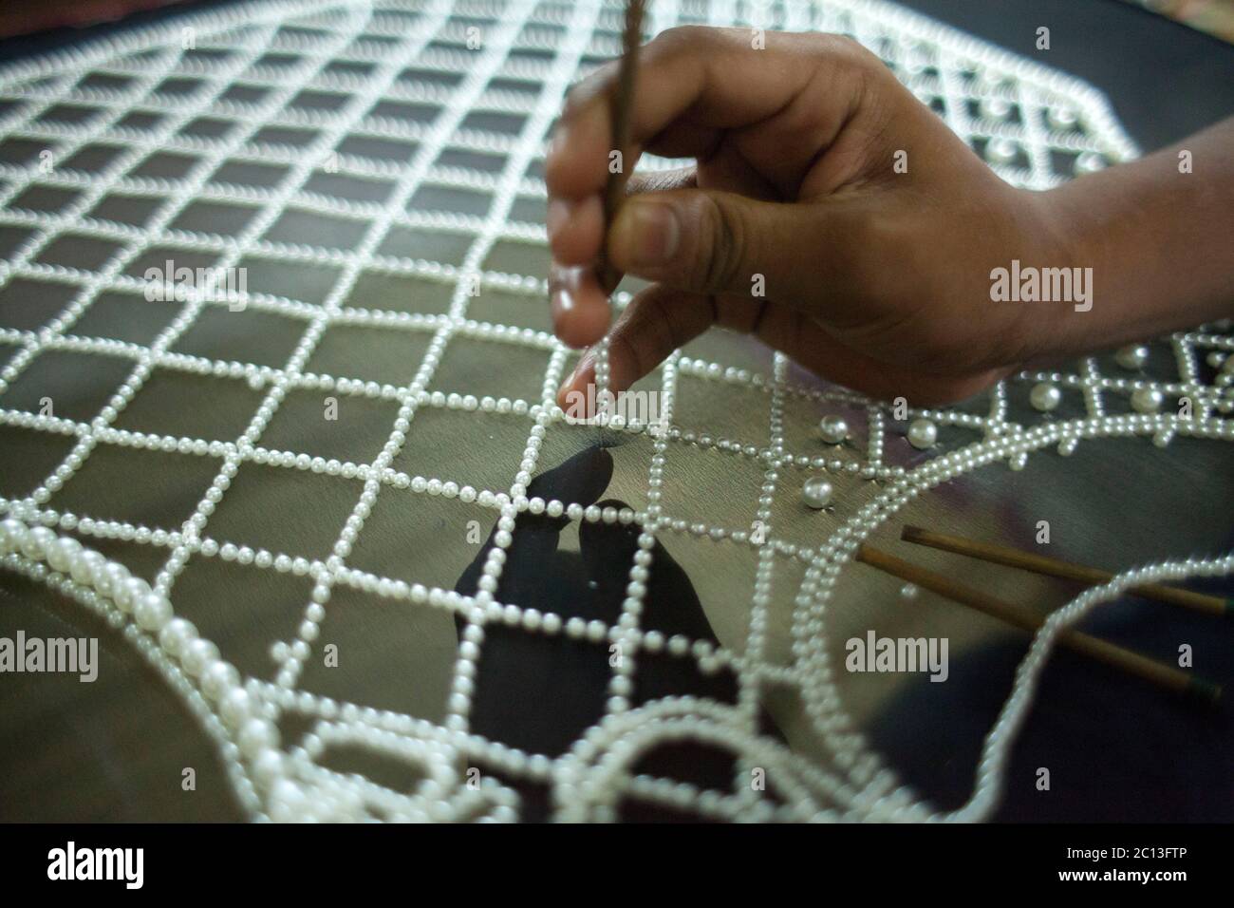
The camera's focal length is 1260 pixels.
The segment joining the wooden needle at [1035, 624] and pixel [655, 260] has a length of 5.4 inches.
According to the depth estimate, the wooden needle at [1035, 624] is 12.9 inches from the camera.
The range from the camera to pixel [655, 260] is 12.0 inches.
